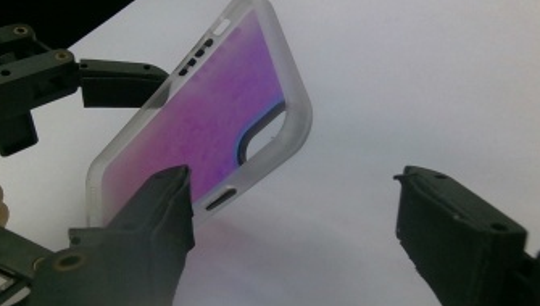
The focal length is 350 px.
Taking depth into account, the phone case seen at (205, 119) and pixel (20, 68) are 8 cm apart.
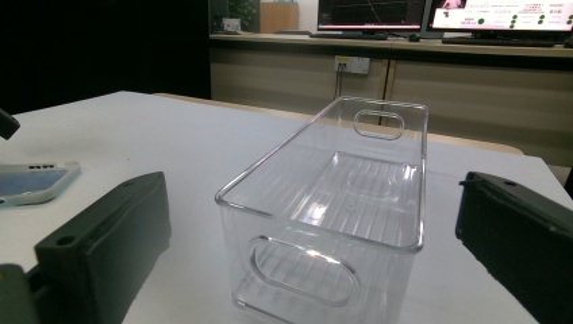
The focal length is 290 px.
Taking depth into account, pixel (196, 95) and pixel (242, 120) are 111 cm apart.
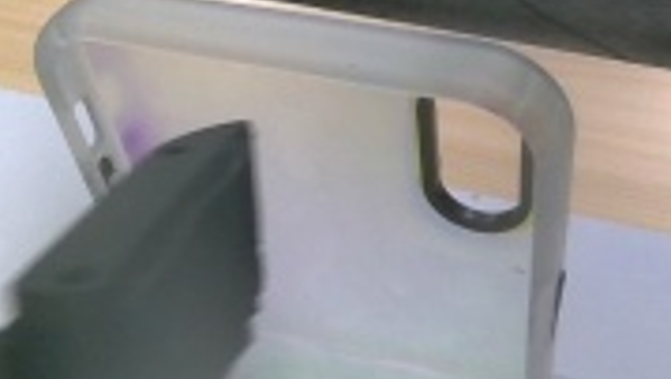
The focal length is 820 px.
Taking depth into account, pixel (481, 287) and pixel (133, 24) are 6 cm apart.
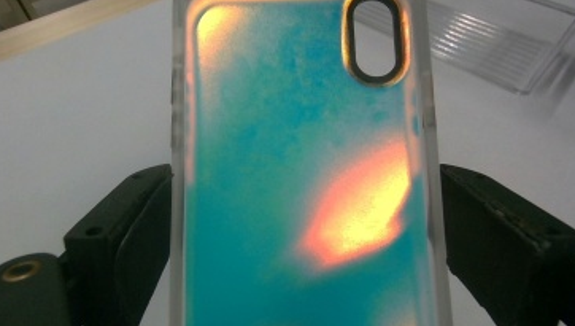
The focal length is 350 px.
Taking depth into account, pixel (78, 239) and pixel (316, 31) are 7 cm apart.
